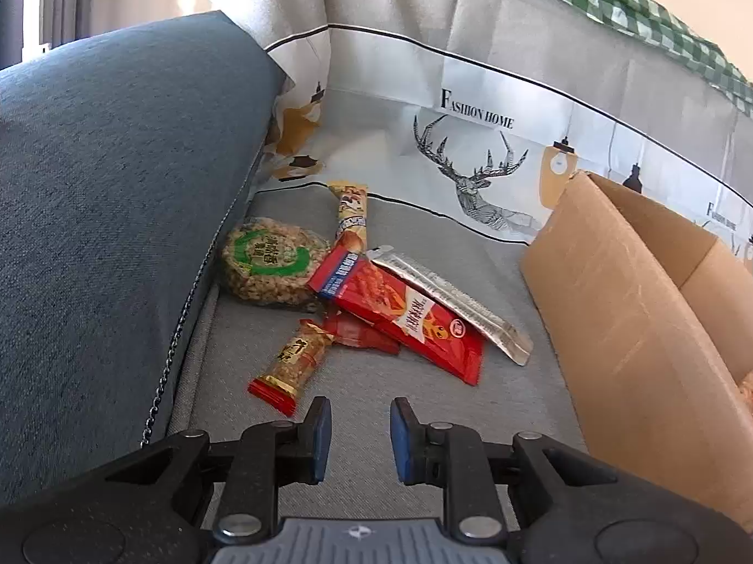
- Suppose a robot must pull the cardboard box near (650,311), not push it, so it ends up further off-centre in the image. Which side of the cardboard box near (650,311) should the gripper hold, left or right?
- right
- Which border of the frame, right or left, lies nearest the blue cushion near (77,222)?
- left
